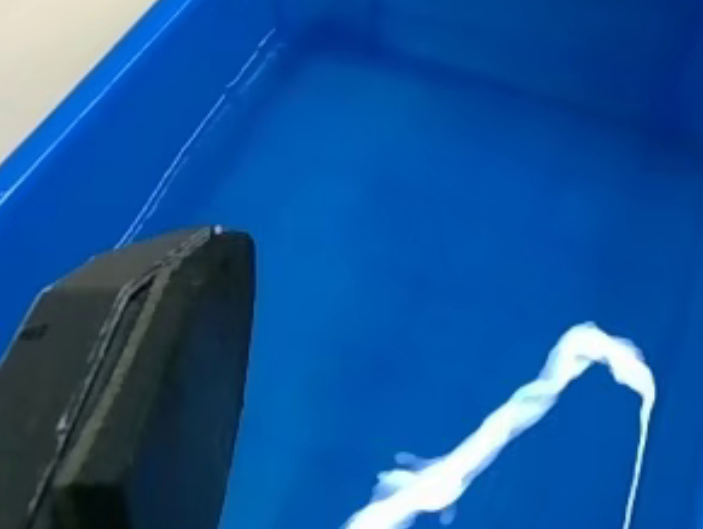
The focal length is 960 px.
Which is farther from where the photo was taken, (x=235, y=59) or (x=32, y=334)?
(x=235, y=59)

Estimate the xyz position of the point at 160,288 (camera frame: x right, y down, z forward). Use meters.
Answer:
(-0.015, 0.002, 0.077)

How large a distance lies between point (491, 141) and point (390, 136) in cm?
3.5

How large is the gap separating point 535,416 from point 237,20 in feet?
0.521

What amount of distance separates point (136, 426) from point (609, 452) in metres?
0.204

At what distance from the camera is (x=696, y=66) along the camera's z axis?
302 millimetres

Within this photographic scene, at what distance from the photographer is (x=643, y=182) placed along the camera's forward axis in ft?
1.027

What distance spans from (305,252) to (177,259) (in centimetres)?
20.8

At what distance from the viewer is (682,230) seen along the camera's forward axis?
11.80 inches

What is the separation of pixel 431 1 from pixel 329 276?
0.359 ft

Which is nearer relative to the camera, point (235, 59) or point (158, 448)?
point (158, 448)

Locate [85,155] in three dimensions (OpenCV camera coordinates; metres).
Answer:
(-0.068, -0.028, 0.252)

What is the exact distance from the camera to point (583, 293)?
281 millimetres

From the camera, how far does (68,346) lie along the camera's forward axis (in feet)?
0.231

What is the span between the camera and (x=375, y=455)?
0.246 metres

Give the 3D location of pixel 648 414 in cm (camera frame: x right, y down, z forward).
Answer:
(8.0, 4.1, 25.2)

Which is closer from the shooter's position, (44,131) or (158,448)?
(158,448)

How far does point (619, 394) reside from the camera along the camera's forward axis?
0.259 metres

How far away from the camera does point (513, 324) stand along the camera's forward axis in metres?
0.273

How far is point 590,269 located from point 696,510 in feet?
0.377

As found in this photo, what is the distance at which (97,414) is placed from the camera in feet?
0.214
